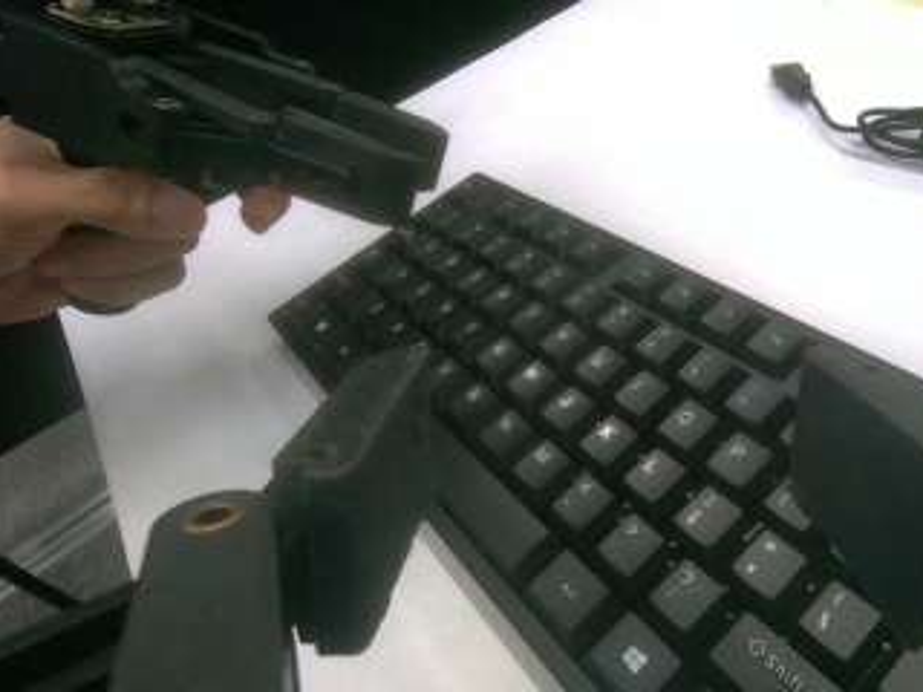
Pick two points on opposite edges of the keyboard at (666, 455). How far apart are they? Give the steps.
Physical size ≈ 12.6 cm
Opposite edges: (492, 595), (821, 332)
Size in pixels = sqrt((821 - 492)^2 + (595 - 332)^2) = 421 px
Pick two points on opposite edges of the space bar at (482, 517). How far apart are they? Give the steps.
Physical size ≈ 1.6 cm
Opposite edges: (468, 532), (509, 491)
Size in pixels = sqrt((509 - 468)^2 + (532 - 491)^2) = 58 px
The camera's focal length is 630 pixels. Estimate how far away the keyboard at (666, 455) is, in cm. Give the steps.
Depth = focal length * physical size / size in pixels = 630 * 12.6 / 421 = 18.9 cm
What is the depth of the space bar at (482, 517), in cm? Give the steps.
Depth = focal length * physical size / size in pixels = 630 * 1.6 / 58 = 17.4 cm
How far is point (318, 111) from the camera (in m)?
0.224
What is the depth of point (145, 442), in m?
0.269
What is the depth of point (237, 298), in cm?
33.0
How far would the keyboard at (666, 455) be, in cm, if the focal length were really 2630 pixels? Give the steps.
Depth = focal length * physical size / size in pixels = 2630 * 12.6 / 421 = 78.7 cm
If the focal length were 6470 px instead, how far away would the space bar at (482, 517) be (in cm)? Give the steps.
Depth = focal length * physical size / size in pixels = 6470 * 1.6 / 58 = 178.5 cm
